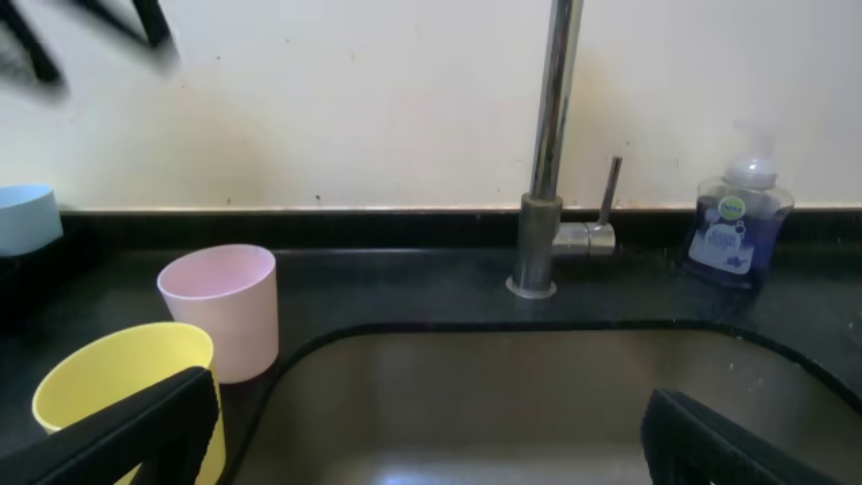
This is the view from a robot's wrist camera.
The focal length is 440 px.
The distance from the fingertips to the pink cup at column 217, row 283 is 0.28 metres.
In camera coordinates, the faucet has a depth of 0.40 metres.
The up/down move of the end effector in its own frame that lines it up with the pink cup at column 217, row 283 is 0.10 metres down.
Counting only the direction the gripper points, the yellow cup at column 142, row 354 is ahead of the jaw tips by 0.12 metres.
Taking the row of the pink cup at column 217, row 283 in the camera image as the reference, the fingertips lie below it.
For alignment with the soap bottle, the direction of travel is right.
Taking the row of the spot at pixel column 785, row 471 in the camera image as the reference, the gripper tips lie above it.
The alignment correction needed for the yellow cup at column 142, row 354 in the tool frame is 0.17 metres left and 0.10 metres down.
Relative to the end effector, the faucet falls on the right.
